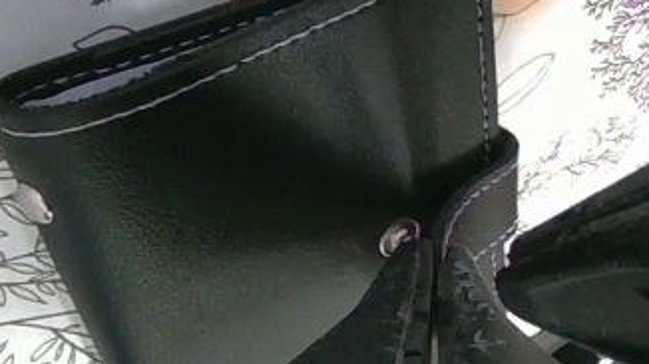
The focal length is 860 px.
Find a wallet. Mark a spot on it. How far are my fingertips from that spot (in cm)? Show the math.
Where the fingertips would meet: at (431, 262), depth ≈ 14.9 cm
Wallet: at (249, 144), depth ≈ 12.6 cm
Ahead = object depth - fingertip depth = 12.6 - 14.9 = -2.3 cm
Right of the fingertips ≈ -2.6 cm
Down from the fingertips ≈ -2.0 cm
Straight-line distance = √(ahead² + right² + down²) = √((-2.3)² + (-2.6)² + (-2.0)²) = 4.0 cm
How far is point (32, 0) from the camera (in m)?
0.114
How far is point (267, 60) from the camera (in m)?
0.121
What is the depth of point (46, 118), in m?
0.109
